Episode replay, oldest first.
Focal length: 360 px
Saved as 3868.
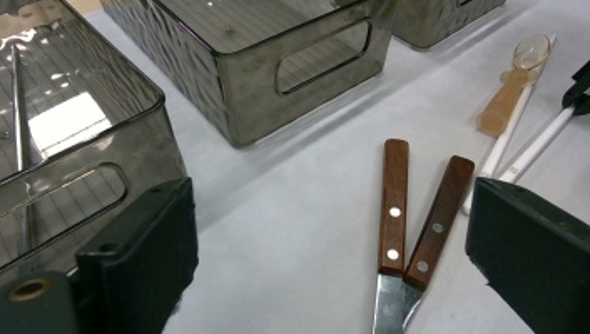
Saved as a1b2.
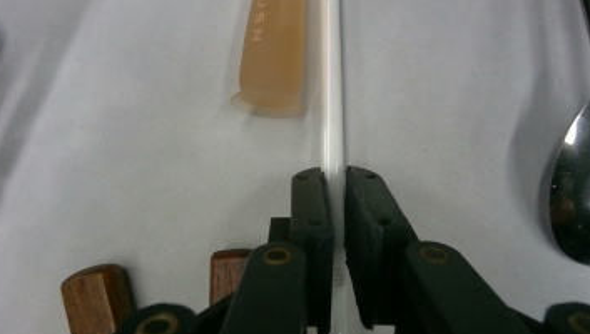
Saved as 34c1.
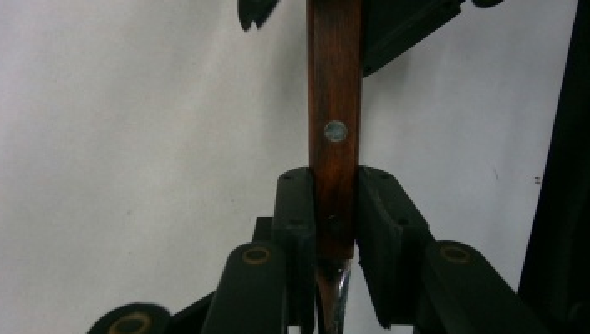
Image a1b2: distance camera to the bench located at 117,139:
0.118 m
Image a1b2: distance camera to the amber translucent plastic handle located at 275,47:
0.106 m
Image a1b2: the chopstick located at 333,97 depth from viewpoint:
0.114 m
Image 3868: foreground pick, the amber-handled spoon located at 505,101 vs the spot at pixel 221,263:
the spot at pixel 221,263
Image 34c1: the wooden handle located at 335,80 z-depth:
0.083 m
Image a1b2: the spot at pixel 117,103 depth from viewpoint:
0.120 m
